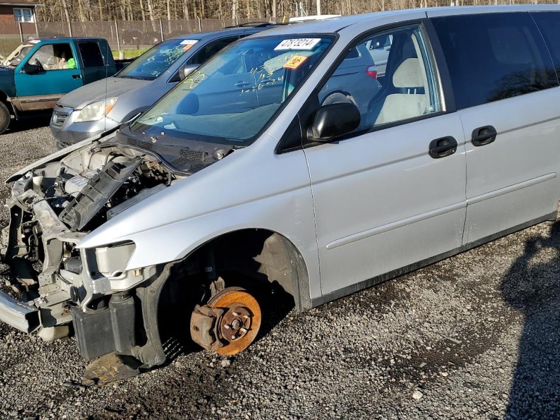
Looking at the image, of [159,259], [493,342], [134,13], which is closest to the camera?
[159,259]

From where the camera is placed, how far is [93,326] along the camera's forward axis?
3215mm

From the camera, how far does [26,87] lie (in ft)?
40.7

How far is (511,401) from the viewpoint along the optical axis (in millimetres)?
3140

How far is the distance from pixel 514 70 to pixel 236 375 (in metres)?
2.88

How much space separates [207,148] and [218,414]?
4.71 feet

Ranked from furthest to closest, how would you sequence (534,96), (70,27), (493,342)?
(70,27) > (534,96) > (493,342)

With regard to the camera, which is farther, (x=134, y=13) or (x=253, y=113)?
(x=134, y=13)

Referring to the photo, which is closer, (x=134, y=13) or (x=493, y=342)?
(x=493, y=342)

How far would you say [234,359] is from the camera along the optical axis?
3732mm

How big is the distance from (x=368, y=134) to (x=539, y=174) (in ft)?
5.45

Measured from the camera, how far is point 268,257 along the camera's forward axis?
3727mm

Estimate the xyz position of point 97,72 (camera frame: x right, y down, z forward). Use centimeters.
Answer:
(-368, -280, 1283)

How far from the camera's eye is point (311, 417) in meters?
3.18

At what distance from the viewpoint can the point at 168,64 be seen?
9.77 metres

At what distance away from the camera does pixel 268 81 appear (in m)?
3.99

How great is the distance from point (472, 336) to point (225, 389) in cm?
152

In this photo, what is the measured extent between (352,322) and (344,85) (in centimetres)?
153

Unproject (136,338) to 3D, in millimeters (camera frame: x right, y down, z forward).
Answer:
(-737, 658, 3310)

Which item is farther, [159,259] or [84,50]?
[84,50]

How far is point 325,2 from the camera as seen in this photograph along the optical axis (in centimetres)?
6191

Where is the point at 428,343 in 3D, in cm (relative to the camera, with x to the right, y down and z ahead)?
(89, 80, 376)

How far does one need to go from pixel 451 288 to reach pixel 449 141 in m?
1.11
